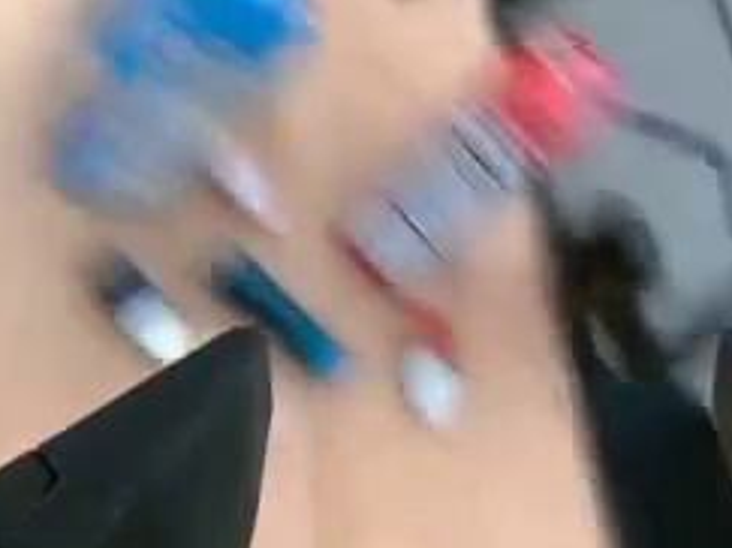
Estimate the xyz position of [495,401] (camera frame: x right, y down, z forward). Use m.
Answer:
(0.059, 0.057, 0.440)

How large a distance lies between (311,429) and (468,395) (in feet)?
0.279

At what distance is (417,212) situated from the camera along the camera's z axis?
0.392 meters

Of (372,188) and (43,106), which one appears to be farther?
(372,188)

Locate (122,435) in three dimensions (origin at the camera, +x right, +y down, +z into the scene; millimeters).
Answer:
(-19, 13, 80)

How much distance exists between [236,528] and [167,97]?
24.8 centimetres

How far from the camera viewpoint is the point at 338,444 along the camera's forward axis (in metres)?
0.385

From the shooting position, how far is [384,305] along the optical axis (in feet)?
1.415

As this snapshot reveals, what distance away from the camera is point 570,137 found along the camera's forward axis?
1.161 ft

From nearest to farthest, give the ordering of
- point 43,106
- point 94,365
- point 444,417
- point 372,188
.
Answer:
1. point 94,365
2. point 43,106
3. point 444,417
4. point 372,188

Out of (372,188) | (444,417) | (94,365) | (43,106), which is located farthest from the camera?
(372,188)

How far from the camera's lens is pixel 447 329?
0.446 metres

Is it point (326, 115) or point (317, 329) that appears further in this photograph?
point (326, 115)

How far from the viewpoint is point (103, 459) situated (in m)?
0.075

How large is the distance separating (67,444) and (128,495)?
1.1cm

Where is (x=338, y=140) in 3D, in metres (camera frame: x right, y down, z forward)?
(-0.012, -0.065, 0.466)

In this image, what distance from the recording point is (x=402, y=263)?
0.423m

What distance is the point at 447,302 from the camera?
45.4 centimetres

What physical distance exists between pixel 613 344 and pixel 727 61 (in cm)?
208.9

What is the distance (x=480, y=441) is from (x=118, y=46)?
0.726 ft

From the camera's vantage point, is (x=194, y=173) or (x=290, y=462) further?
(x=194, y=173)

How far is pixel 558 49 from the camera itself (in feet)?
1.208

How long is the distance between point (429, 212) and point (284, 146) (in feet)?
0.298
